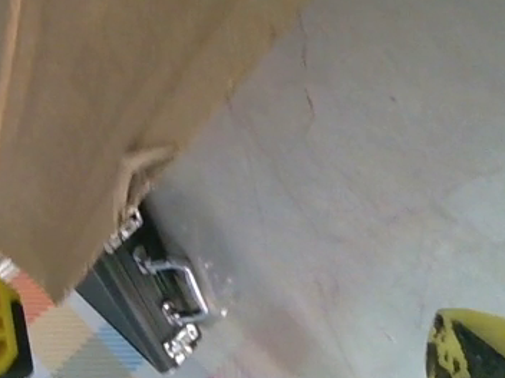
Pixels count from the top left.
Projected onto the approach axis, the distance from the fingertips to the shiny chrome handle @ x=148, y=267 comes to 0.322 metres.
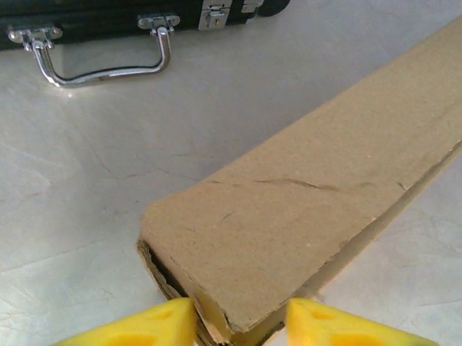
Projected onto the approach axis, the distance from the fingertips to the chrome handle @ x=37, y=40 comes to 0.194 metres.
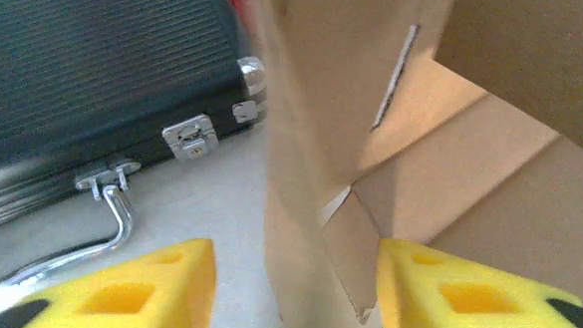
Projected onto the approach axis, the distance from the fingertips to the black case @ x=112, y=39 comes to 0.149 metres.
